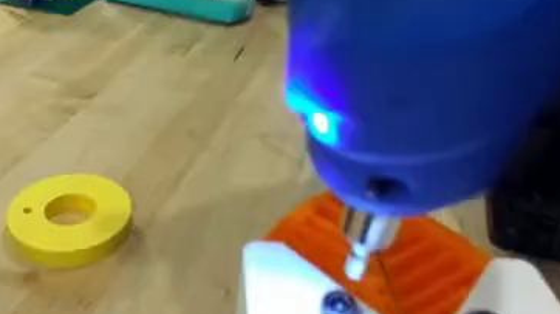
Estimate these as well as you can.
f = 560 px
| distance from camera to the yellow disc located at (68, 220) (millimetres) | 425 |
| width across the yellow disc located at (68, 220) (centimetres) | 9 |
